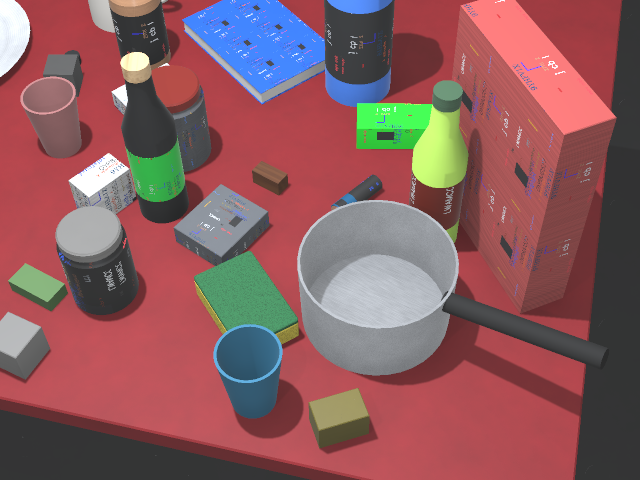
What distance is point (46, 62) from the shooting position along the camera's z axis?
4.421 ft

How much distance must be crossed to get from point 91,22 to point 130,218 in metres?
0.38

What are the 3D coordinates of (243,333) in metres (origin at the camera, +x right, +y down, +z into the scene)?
(-0.078, 0.095, 1.025)

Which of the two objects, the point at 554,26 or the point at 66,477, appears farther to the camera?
the point at 66,477

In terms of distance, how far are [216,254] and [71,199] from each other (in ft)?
0.72

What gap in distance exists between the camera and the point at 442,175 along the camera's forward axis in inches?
42.58

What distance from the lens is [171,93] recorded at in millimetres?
1192

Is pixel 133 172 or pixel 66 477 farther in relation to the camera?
pixel 66 477

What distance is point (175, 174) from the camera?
46.12 inches

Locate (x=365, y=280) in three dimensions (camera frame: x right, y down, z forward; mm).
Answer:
(52, 47, 1159)

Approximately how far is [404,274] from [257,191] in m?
0.22

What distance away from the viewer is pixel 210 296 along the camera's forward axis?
1.11 metres

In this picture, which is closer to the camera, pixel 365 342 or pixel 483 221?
pixel 365 342

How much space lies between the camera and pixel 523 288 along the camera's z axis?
3.609ft

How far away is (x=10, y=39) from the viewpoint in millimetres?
1421

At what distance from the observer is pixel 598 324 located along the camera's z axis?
214.0 cm

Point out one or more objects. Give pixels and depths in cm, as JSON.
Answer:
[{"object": "cup", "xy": [249, 362], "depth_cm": 105.9}]

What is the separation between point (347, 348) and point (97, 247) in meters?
0.28
